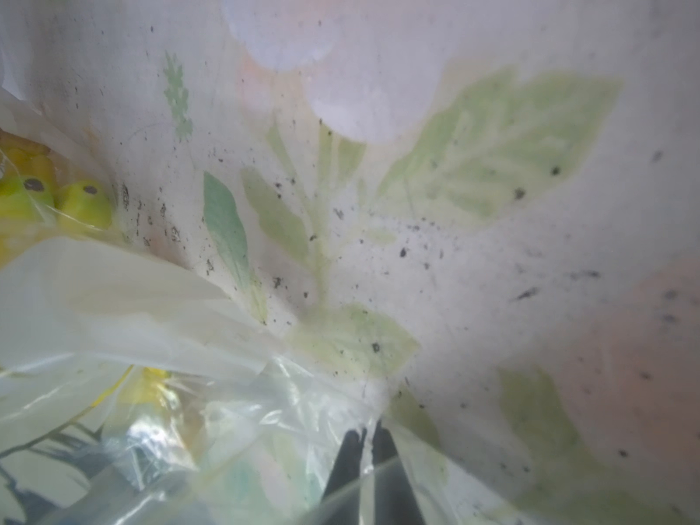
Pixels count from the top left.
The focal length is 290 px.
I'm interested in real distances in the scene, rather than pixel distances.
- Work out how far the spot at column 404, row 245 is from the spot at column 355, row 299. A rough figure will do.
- It comes to 3 cm.
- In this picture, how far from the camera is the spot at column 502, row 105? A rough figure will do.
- The camera is 6 cm from the spot at column 502, row 105.
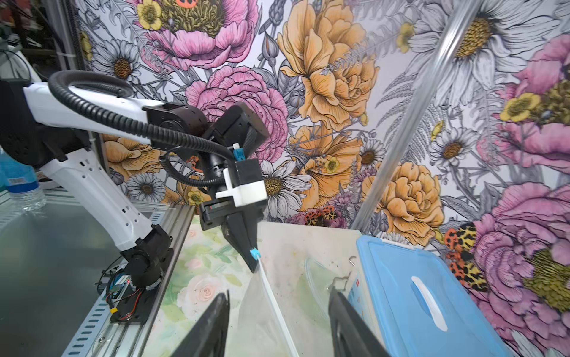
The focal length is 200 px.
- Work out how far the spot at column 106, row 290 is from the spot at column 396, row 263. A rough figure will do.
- It comes to 70 cm.
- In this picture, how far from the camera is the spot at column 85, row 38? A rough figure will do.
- The camera is 49 cm from the spot at column 85, row 38.
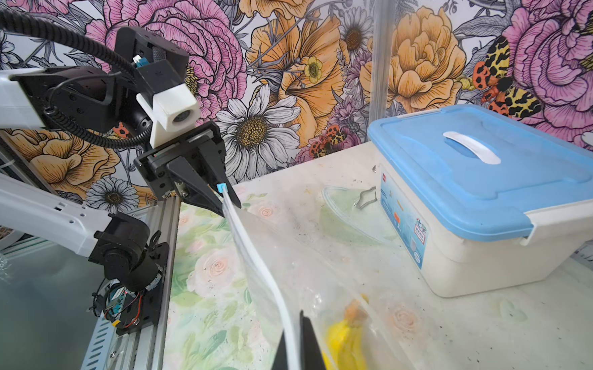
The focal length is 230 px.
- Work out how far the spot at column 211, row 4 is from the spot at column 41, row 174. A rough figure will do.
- It comes to 58 cm.
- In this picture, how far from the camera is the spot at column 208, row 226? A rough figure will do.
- The camera is 58 cm from the spot at column 208, row 226.
